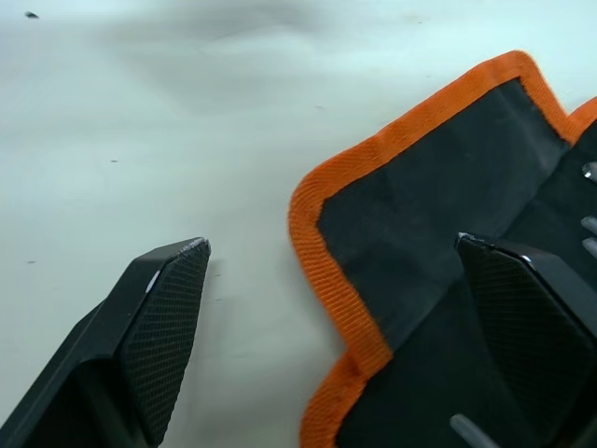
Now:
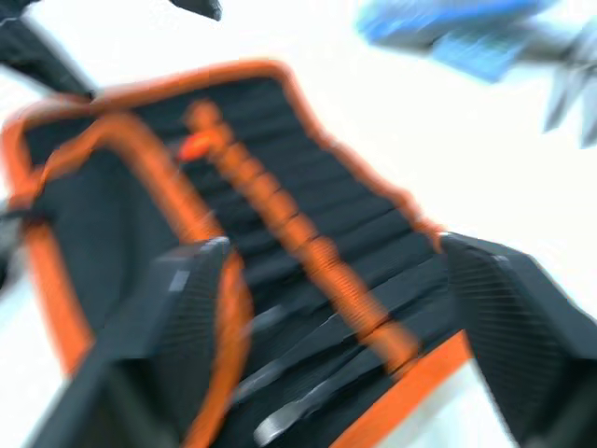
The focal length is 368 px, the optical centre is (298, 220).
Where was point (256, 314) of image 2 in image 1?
moved
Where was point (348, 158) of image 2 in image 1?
out of view
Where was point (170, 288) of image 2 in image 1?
on the gripper
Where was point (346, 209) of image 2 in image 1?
out of view
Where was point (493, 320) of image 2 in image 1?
on the gripper
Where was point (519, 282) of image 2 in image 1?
on the gripper
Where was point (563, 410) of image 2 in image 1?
on the gripper
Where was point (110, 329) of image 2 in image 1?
on the gripper
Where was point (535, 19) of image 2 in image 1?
out of view
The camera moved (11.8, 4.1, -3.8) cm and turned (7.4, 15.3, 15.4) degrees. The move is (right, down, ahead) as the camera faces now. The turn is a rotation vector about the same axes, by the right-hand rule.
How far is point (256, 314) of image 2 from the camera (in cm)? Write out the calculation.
In image 1: it moved, so can't triangulate
Depth ≈ 14.5 cm
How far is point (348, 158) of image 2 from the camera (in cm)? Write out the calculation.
In image 1: out of view, so can't triangulate
Depth ≈ 21.2 cm
